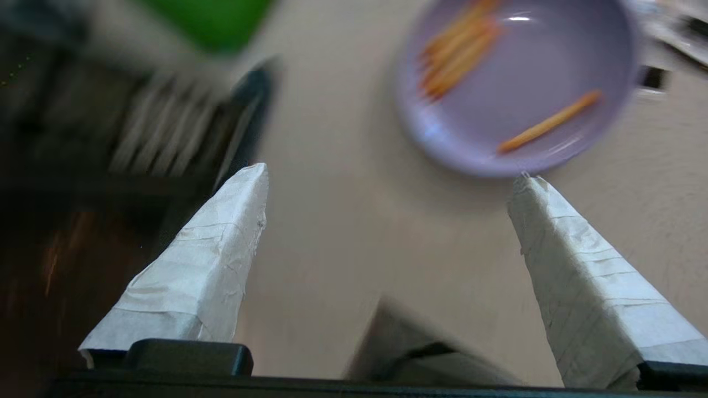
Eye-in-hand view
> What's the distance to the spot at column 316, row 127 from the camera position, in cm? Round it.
The z-distance from the camera to the spot at column 316, row 127 is 41 cm.
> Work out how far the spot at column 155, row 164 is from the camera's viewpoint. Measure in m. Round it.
From the viewpoint of this photo, the spot at column 155, row 164 is 0.32 m away.
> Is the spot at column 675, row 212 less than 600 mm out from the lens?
yes
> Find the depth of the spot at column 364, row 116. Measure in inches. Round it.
Seen from the camera, the spot at column 364, row 116 lies at a depth of 15 in.
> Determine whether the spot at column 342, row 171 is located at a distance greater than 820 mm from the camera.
no
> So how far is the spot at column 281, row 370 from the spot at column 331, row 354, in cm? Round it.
Measured in 3D, the distance from the spot at column 281, row 370 to the spot at column 331, row 354 is 7 cm.
